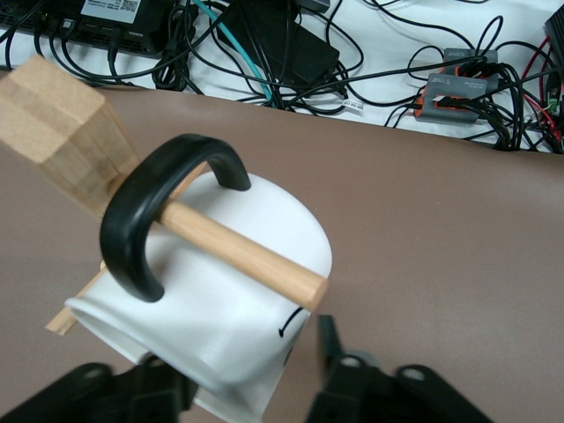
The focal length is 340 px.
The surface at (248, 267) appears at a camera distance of 3.5in.
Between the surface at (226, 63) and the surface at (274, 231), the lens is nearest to the surface at (274, 231).
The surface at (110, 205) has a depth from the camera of 3.7in.
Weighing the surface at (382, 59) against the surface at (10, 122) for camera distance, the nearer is the surface at (10, 122).
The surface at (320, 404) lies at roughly 3.5in from the camera.
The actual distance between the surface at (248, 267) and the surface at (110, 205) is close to 1.7in.
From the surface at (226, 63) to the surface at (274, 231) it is 18.1in.
